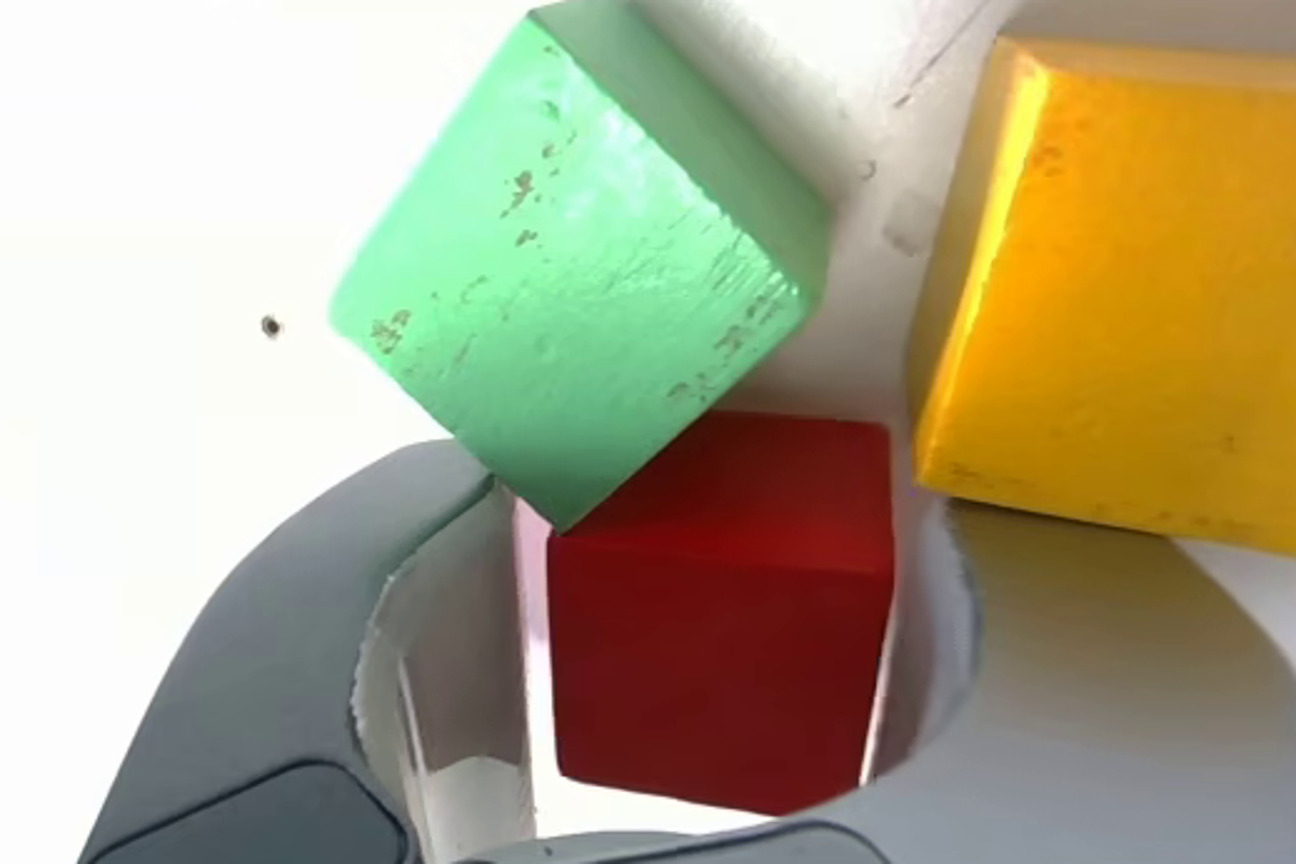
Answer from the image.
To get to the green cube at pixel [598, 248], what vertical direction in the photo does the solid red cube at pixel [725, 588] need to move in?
up
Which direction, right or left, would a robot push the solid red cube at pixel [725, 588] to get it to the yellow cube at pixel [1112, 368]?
right
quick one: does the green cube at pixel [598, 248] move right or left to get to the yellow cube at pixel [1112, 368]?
right
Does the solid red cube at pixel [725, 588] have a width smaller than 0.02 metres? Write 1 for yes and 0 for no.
0
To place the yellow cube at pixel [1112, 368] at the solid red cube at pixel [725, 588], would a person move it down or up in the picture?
down
